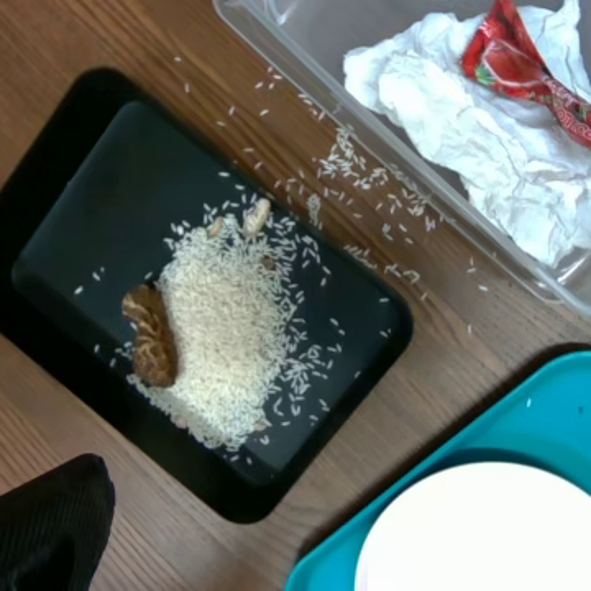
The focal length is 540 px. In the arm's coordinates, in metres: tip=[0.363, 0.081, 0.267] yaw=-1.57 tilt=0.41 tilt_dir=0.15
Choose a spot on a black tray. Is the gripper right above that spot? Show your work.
Black tray: at (117, 178)
Going straight down, the gripper lands at: (395, 329)
Error right in the image ≈ -0.195 m
Error up in the image ≈ 0.103 m
Image right, in the arm's axes = (cos(yaw), sin(yaw)) = (cos(-1.57), sin(-1.57)) = (0.001, -1.000)
Image up, in the arm's axes = (-sin(yaw), cos(yaw)) = (1.000, 0.001)
Move = error right × image right + error up × image up = -0.195 × (0.001, -1.000) + 0.103 × (1.000, 0.001) = (0.103, 0.195) m
New position = tip + move = (0.363, 0.081) + (0.103, 0.195) = (0.466, 0.276) m
Distance to move = √(0.103² + 0.195²) = 0.221 m
Lined up (within 0.02 m)? 0.221 ≥ 0.02, so no
